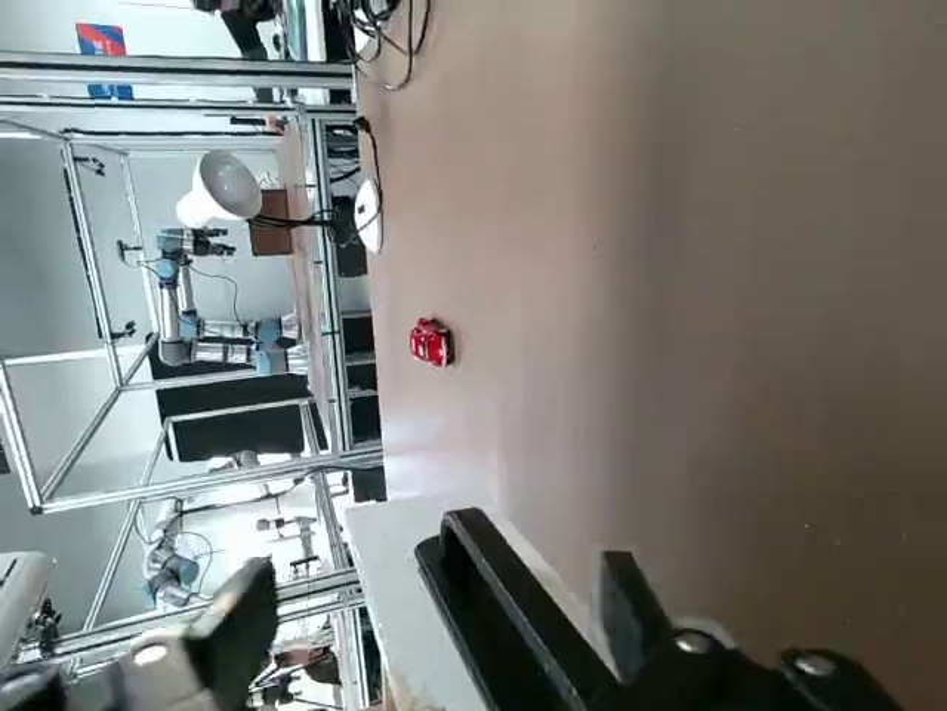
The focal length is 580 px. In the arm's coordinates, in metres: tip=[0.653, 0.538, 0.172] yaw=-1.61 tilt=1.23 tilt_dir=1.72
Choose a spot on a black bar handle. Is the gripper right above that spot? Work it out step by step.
Black bar handle: pixel (512, 608)
Where the gripper would land: (892, 455)
Offset right in the picture ≈ -0.006 m
Offset up in the picture ≈ -0.028 m
Picture right, in the arm's axes = (cos(yaw), sin(yaw)) = (cos(-1.61), sin(-1.61)) = (-0.039, -0.999)
Picture up, in the arm's axes = (-sin(yaw), cos(yaw)) = (0.999, -0.039)
Move = offset right * picture right + offset up * picture up = -0.006 * (-0.039, -0.999) + (-0.028) * (0.999, -0.039) = (-0.028, 0.007) m
Target = tip + move = (0.653, 0.538) + (-0.028, 0.007) = (0.625, 0.545) m
Length of the move = sqrt((-0.028)^2 + 0.007^2) = 0.029 m
Lined up (within 0.02 m)? 0.029 >= 0.02, so no
